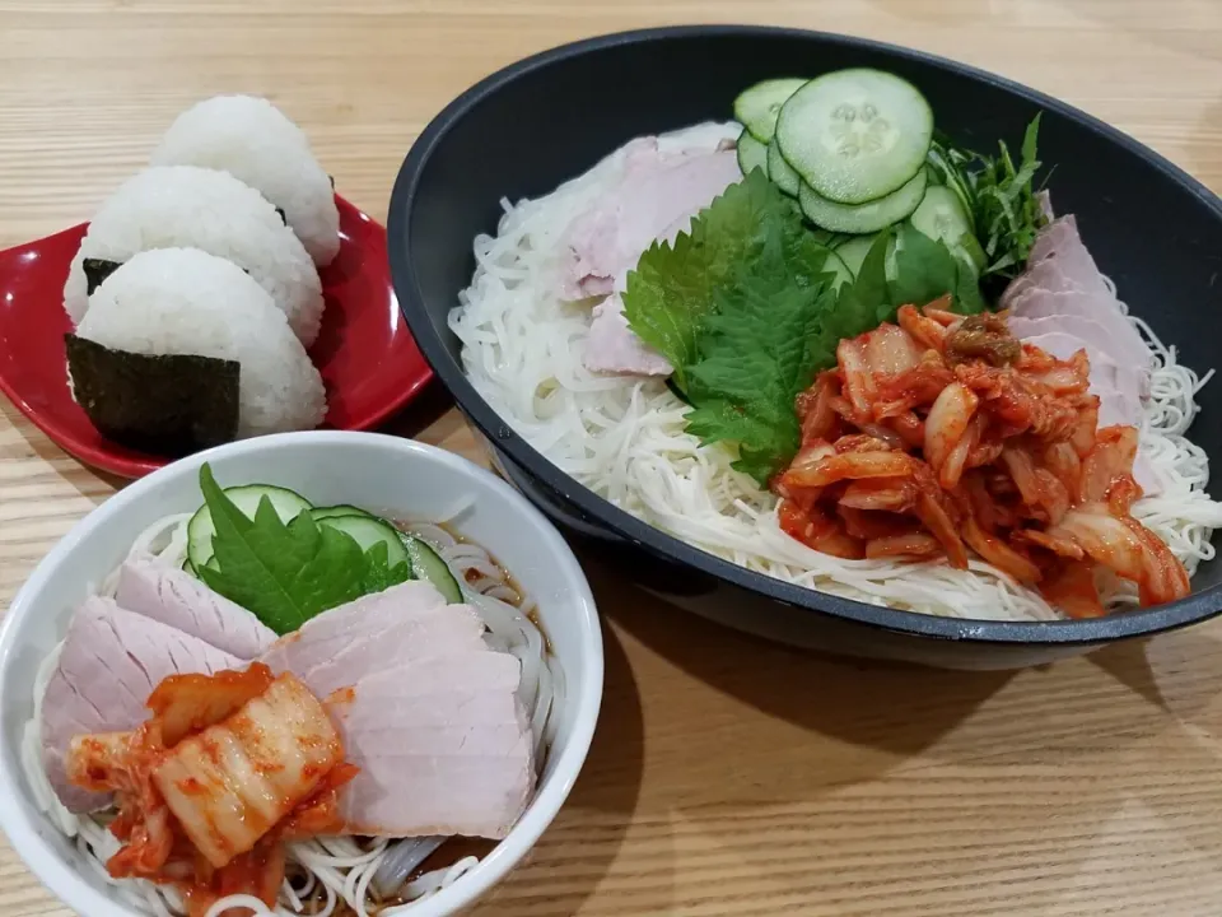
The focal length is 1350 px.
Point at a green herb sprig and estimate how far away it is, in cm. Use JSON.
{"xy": [288, 563], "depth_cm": 33.2}
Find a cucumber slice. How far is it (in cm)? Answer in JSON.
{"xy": [856, 134], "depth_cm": 40.4}
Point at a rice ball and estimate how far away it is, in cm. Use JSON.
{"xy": [204, 229], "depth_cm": 41.7}
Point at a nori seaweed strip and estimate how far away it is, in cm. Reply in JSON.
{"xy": [155, 396], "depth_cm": 39.2}
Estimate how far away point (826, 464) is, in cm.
34.9
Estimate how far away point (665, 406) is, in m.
0.392
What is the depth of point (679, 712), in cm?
36.5
